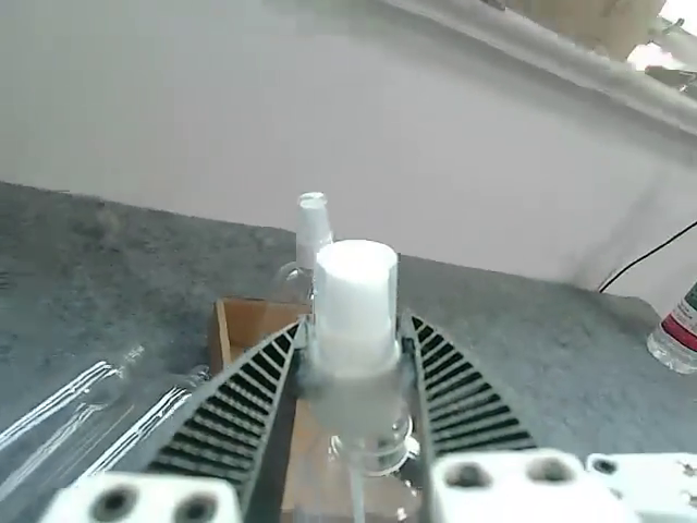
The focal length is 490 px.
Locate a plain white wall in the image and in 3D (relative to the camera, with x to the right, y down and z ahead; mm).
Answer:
(328, 98), at (-20, -164, 497)

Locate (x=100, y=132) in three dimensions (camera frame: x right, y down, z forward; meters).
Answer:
(-0.240, -0.125, 0.480)

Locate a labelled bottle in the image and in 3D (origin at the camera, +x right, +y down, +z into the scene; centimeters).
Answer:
(677, 332), at (41.2, 8.9, 61.6)

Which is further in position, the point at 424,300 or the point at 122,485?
the point at 424,300

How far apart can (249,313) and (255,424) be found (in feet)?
1.01

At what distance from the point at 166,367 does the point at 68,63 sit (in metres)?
0.29

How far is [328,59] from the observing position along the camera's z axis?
0.47 metres

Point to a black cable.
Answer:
[643, 257]

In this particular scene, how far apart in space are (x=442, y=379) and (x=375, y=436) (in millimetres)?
31

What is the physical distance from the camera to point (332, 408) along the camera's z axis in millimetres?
121

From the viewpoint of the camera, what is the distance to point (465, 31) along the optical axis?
472 millimetres

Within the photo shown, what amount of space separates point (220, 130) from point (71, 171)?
0.15 meters

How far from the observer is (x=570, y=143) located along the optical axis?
0.57 meters

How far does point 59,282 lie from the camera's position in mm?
385

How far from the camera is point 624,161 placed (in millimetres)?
602

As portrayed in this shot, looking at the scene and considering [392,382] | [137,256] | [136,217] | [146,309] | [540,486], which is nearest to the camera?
[540,486]

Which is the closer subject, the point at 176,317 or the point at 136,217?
the point at 176,317

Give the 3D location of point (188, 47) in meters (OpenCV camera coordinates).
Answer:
(-0.145, -0.195, 0.450)

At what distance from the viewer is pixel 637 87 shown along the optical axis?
0.54 metres

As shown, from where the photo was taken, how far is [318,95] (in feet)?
1.62
